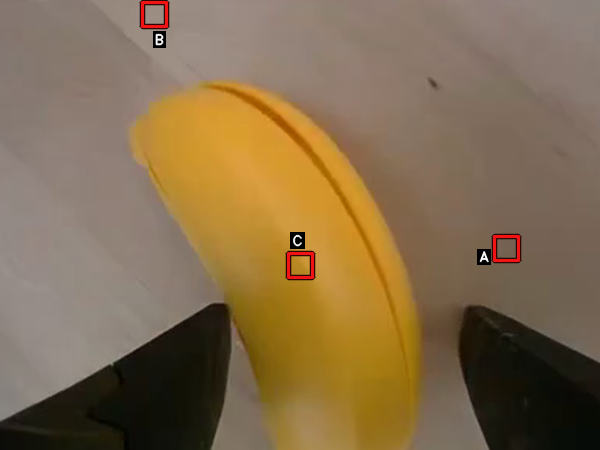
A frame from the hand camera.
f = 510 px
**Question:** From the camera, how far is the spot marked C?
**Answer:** 0.081 meters

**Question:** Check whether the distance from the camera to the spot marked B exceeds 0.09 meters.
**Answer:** Yes

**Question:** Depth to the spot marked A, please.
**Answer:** 0.100 meters

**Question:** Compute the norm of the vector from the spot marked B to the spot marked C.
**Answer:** 0.074 meters

